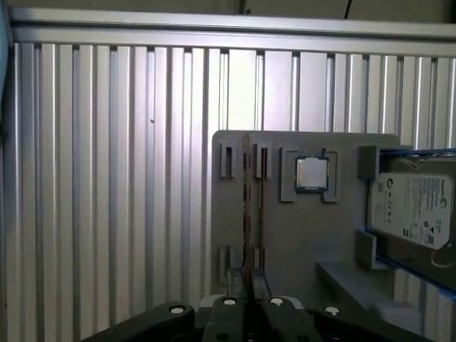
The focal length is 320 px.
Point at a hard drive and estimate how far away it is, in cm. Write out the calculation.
Pixel: (426, 199)
Edges: (425, 156), (425, 276)
Apparent size = 276 − 156 = 120 px
Real size ≈ 9.8 cm
Distance = focal length × real size / apparent size = 320 × 9.8 / 120 = 26.1 cm
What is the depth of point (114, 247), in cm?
34.9
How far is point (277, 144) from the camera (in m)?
0.344
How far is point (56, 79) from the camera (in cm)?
34.0
